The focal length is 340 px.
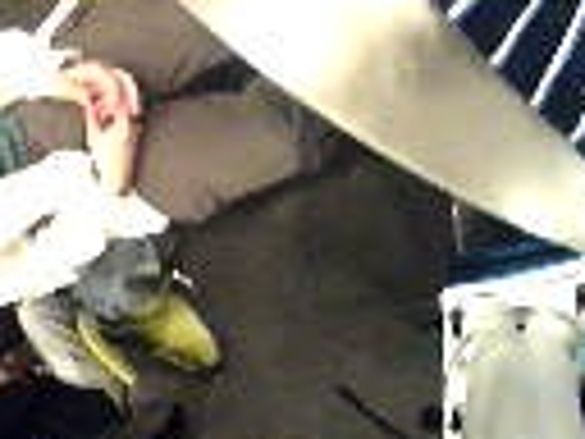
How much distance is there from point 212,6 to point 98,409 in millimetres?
1222

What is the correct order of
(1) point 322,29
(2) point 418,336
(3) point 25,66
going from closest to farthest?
1. (1) point 322,29
2. (3) point 25,66
3. (2) point 418,336

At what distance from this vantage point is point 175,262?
1.369 meters

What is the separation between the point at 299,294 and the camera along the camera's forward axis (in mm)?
1268

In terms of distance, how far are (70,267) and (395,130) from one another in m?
0.628

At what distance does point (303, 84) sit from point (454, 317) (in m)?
0.223

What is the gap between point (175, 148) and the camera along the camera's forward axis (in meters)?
0.480

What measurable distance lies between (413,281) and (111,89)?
3.355 ft

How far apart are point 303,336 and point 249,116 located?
1062mm

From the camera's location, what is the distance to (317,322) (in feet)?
4.227

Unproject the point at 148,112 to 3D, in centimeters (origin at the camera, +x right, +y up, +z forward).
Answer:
(-22.9, 17.4, 50.3)

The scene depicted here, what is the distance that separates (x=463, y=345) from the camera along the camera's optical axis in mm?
279

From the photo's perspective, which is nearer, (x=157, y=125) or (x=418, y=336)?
(x=157, y=125)

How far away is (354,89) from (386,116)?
0.023 metres

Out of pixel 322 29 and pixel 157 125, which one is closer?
pixel 322 29

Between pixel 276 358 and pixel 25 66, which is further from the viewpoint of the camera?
pixel 276 358

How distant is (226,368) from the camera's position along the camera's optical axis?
155.0 centimetres

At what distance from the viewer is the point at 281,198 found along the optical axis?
44.89 inches

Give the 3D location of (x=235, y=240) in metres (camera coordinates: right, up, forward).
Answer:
(-0.204, -0.078, 1.255)

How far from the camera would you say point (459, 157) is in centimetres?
18.3

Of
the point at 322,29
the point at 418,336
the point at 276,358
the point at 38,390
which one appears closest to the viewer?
the point at 322,29

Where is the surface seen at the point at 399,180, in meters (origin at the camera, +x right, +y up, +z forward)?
(0.314, 0.105, 1.013)

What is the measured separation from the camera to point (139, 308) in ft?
3.839
